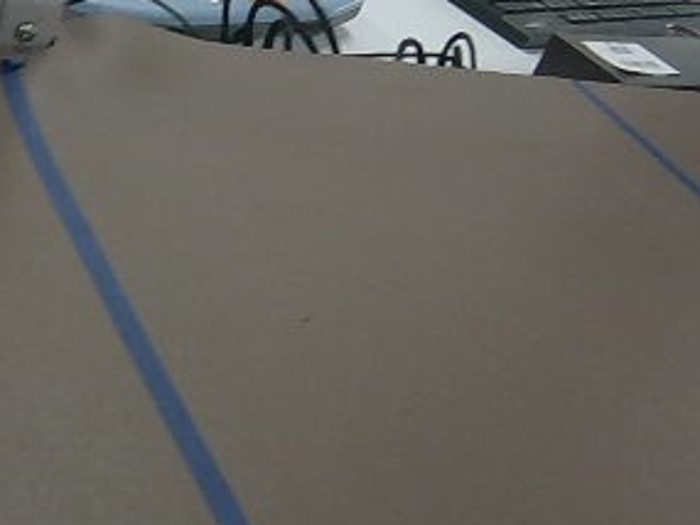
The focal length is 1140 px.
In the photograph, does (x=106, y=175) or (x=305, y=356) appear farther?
(x=106, y=175)

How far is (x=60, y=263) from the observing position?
400 mm

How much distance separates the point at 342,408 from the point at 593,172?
30.1 centimetres

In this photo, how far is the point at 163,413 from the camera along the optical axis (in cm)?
36.3

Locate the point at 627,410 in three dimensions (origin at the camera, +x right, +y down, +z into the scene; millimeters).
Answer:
(108, 58, 475)

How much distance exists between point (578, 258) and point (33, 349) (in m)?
0.293

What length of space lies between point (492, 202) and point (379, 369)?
0.560 feet

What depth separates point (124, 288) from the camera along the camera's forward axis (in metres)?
0.405

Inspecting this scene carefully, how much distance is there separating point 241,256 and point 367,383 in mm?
74

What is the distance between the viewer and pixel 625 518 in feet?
1.375

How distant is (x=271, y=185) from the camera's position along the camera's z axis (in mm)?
505

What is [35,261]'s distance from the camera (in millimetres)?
396

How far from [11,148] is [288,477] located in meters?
0.180

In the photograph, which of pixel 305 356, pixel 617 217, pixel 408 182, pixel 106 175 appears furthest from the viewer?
pixel 617 217

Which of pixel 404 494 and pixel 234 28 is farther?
pixel 234 28

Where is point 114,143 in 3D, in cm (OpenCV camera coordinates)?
(-10.1, -5.1, 47.9)

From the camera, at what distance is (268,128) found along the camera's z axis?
54.5 cm

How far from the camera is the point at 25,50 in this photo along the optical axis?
50.8 cm

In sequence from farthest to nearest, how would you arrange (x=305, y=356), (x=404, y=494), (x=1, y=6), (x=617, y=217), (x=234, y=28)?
(x=234, y=28) → (x=617, y=217) → (x=1, y=6) → (x=305, y=356) → (x=404, y=494)

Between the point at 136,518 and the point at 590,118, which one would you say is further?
the point at 590,118

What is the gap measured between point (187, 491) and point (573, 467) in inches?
6.14

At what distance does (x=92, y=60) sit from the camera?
0.530 m

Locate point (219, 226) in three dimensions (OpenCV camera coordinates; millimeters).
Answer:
(-53, -14, 462)
